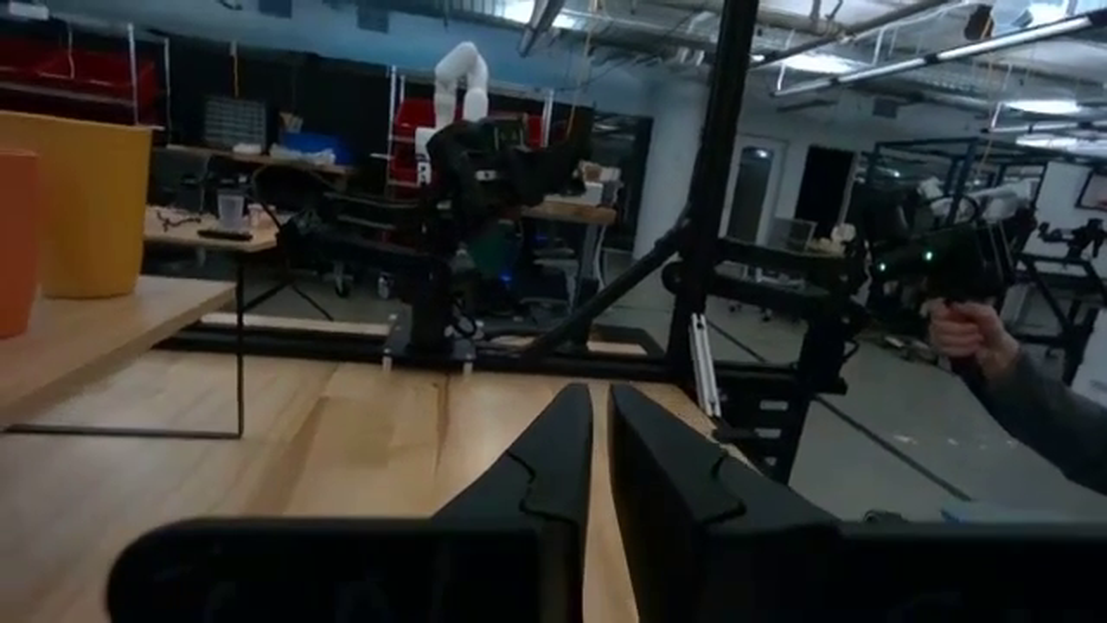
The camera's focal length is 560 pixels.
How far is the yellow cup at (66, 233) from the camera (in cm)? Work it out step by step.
Real size ≈ 12.2 cm
Endpoints: (62, 296), (76, 120)
Size in the image = √((76 - 62)² + (296 - 120)²) = 177 px
Distance = focal length · real size / size in the image = 560 · 12.2 / 177 = 38.6 cm
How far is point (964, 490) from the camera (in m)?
2.197
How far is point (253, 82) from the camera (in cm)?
391.6
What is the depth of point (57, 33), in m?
3.658
